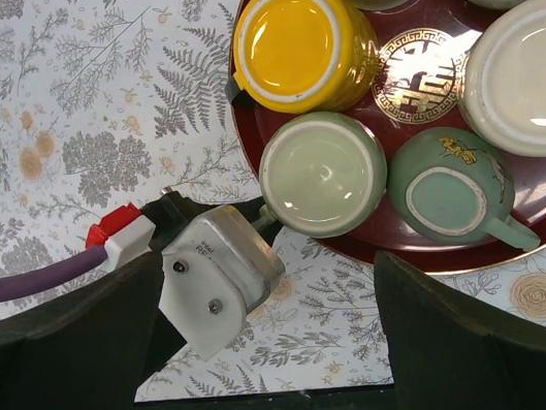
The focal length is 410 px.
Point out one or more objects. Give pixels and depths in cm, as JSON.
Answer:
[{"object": "upside-down yellow mug", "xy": [296, 43], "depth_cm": 25.5}, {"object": "cream mug", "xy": [539, 69], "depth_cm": 20.9}, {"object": "teal mug", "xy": [451, 198], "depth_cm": 26.2}]

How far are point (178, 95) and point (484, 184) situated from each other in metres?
0.28

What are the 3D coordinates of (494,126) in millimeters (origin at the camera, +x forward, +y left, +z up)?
(222, -122, 43)

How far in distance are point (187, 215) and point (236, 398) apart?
0.38 metres

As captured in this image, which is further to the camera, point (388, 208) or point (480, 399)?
point (388, 208)

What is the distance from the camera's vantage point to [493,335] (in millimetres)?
74

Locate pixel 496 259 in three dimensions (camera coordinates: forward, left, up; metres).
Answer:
(0.296, -0.164, -0.040)

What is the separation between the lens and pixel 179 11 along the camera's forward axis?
38.0 centimetres

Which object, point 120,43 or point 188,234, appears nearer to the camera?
point 188,234

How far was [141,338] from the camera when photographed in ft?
0.41

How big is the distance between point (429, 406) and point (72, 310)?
0.09 metres

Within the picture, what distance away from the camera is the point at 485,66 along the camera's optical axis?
217mm

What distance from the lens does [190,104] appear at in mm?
397

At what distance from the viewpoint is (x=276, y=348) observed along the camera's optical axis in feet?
1.38

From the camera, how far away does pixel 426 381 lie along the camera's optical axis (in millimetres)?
98

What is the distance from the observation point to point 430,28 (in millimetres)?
299

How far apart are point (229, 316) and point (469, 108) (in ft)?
0.57

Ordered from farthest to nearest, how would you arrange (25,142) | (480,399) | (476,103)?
(25,142) > (476,103) > (480,399)
